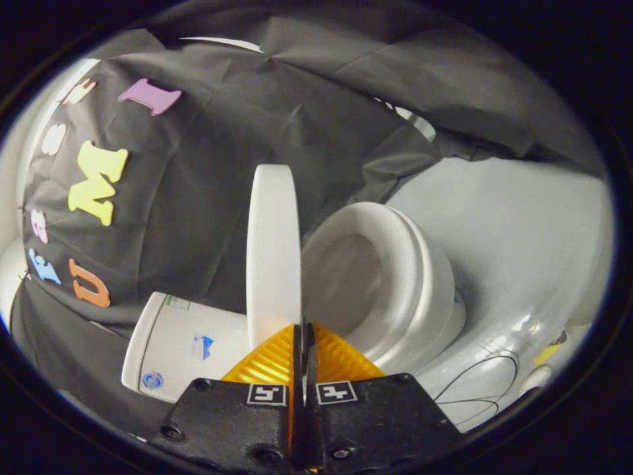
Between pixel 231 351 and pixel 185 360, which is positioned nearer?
pixel 185 360

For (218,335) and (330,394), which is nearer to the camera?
(330,394)

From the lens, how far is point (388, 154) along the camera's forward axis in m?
0.86

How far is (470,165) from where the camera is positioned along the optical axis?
1.737 feet

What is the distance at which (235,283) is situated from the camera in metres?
1.06

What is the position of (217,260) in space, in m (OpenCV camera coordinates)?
(-0.487, 0.128, 0.963)

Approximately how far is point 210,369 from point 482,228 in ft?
2.53

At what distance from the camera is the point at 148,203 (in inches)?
28.10

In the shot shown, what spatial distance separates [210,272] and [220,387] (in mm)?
1047

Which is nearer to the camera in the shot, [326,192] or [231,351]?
[231,351]

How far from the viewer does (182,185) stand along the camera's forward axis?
0.76 m

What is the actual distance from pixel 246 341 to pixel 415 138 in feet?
3.49

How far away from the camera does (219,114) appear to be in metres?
0.69

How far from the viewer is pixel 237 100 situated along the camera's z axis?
671 millimetres

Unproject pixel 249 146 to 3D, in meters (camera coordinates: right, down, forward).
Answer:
(-0.281, -0.454, 0.804)

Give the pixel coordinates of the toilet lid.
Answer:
[273,251]

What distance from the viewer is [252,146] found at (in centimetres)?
80.9

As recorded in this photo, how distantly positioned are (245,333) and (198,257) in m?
0.60
